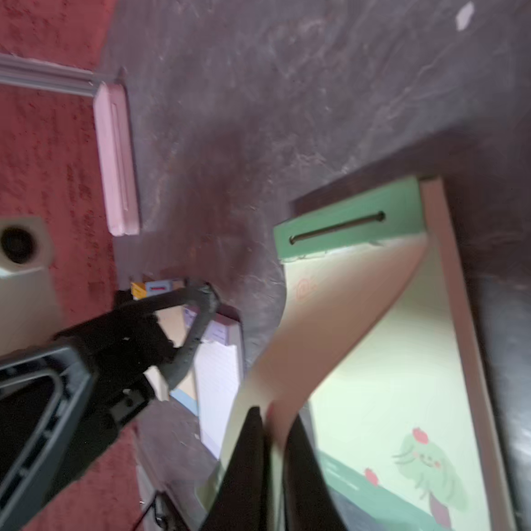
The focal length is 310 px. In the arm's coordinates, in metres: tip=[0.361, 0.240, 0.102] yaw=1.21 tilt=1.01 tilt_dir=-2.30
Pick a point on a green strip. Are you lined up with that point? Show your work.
Green strip: at (393, 199)
Going straight down, the gripper lands at: (401, 363)
Error right in the image ≈ 0.000 m
Error up in the image ≈ 0.066 m
Image right, in the arm's axes = (cos(yaw), sin(yaw)) = (cos(1.21), sin(1.21)) = (0.353, 0.936)
Image up, in the arm's axes = (-sin(yaw), cos(yaw)) = (-0.936, 0.353)
Move = error right * image right + error up * image up = 0.000 * (0.353, 0.936) + 0.066 * (-0.936, 0.353) = (-0.062, 0.023) m
New position = tip + move = (0.361, 0.240) + (-0.062, 0.023) = (0.299, 0.263) m
Distance to move = sqrt((-0.062)^2 + 0.023^2) = 0.066 m
Lined up (within 0.02 m)? 0.066 >= 0.02, so no
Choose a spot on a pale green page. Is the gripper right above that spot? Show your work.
Pale green page: at (390, 412)
Going straight down, the gripper lands at: (401, 363)
Error right in the image ≈ -0.005 m
Error up in the image ≈ -0.024 m
Image right, in the arm's axes = (cos(yaw), sin(yaw)) = (cos(1.21), sin(1.21)) = (0.353, 0.936)
Image up, in the arm's axes = (-sin(yaw), cos(yaw)) = (-0.936, 0.353)
Move = error right * image right + error up * image up = -0.005 * (0.353, 0.936) + (-0.024) * (-0.936, 0.353) = (0.021, -0.013) m
New position = tip + move = (0.361, 0.240) + (0.021, -0.013) = (0.382, 0.227) m
Distance to move = sqrt(0.021^2 + (-0.013)^2) = 0.025 m
Lined up (within 0.02 m)? 0.025 >= 0.02, so no
